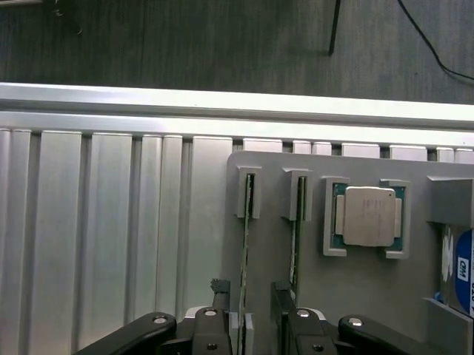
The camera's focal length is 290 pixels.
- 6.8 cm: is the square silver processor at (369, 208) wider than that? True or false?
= false
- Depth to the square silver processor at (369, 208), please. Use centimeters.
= 21.2
